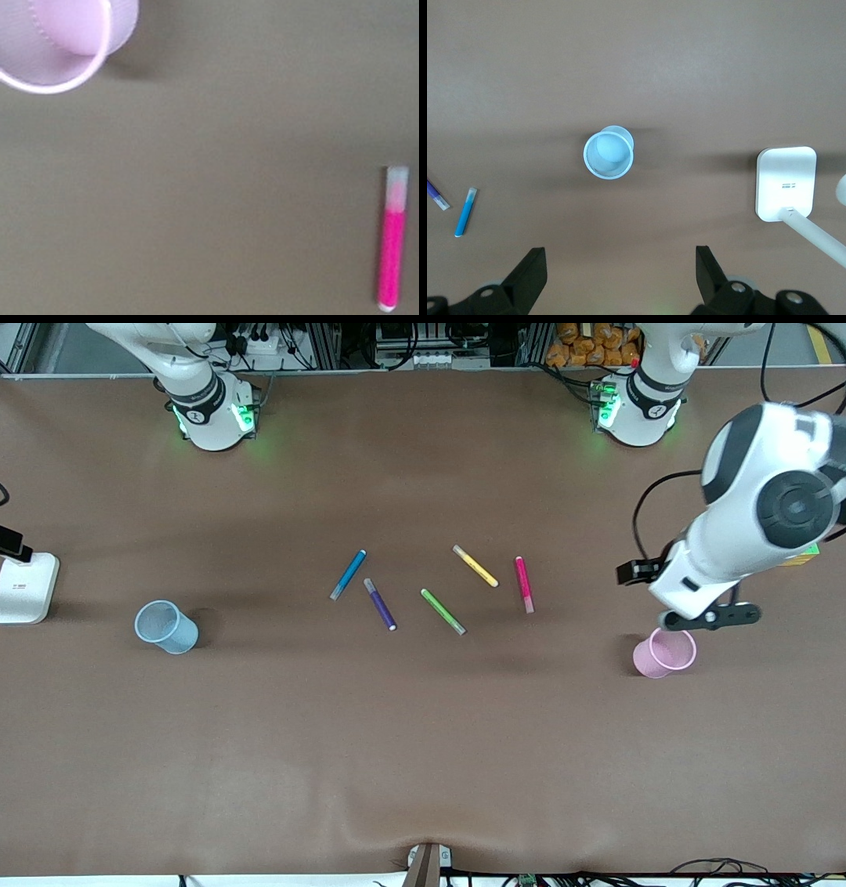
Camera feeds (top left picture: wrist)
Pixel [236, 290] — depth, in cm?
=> Approx. 48.2 centimetres.
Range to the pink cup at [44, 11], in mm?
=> Approx. 400 millimetres.
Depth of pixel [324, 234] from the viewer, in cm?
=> Approx. 45.5 centimetres.
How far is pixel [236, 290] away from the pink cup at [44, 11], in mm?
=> Approx. 285 millimetres.
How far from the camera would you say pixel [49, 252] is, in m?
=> Approx. 0.482 metres.
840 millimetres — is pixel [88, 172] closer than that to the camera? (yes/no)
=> Yes.
